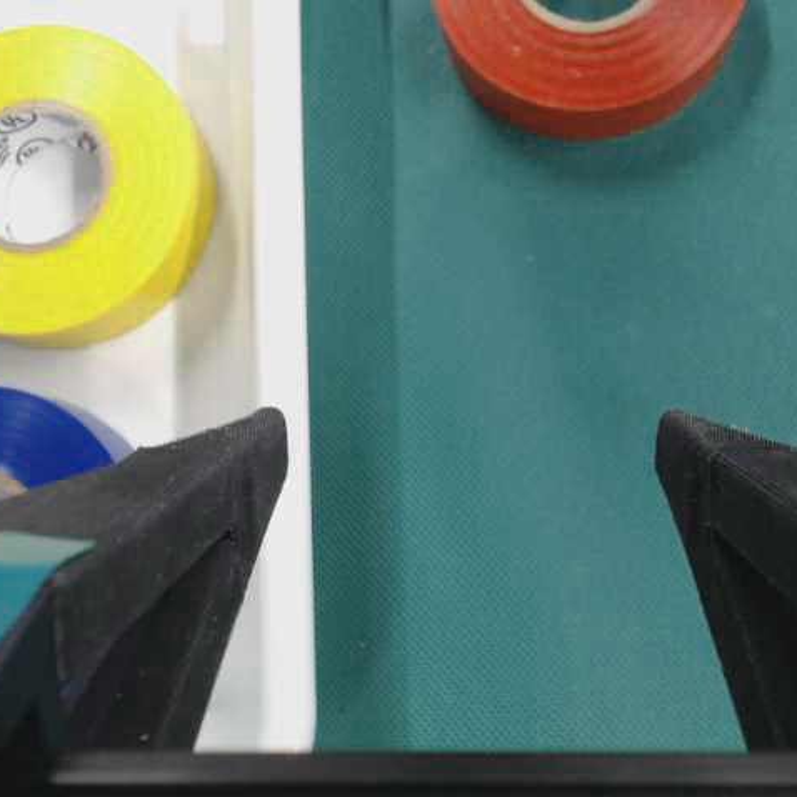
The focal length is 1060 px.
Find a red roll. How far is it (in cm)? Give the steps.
Position in the image: (566, 79)
Edges: (461, 70), (716, 70)
Size in pixels = 716 - 461 = 255 px
Actual size ≈ 5.9 cm
Depth = focal length × actual size / size in pixels = 1060 × 5.9 / 255 = 24.5 cm
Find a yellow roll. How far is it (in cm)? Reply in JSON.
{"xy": [80, 287], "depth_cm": 24.0}
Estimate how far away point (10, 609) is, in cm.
9.1
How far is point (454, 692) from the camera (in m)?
0.239
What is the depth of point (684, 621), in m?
0.237
